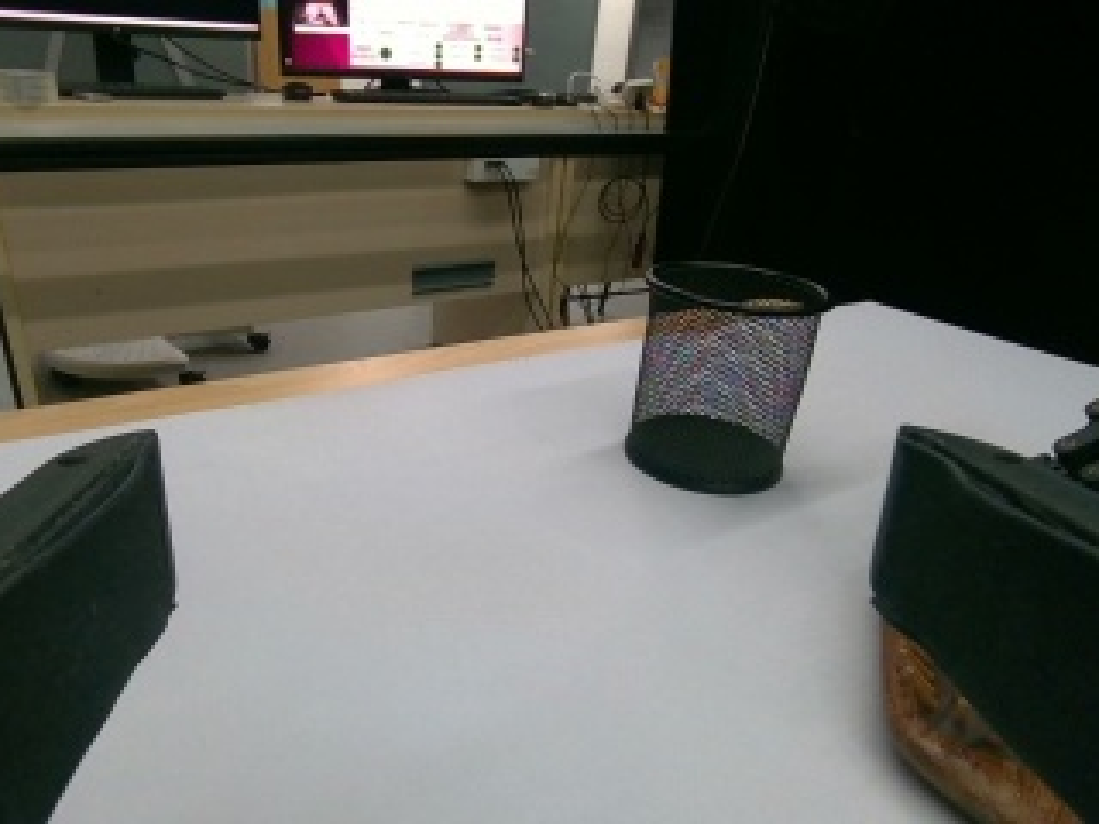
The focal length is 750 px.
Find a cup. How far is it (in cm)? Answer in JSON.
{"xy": [719, 375], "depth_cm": 35.2}
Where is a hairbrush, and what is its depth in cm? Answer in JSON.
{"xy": [949, 736], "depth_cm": 21.5}
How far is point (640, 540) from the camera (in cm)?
33.3
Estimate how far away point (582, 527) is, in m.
0.343
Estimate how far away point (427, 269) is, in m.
1.644
